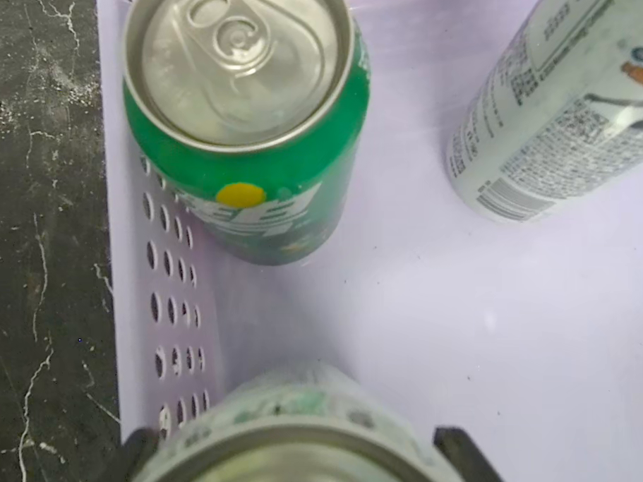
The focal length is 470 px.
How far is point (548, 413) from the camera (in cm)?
18.8
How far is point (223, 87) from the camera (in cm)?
10.8
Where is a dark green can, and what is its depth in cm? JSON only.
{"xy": [243, 44], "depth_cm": 10.9}
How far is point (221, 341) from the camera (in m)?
0.199
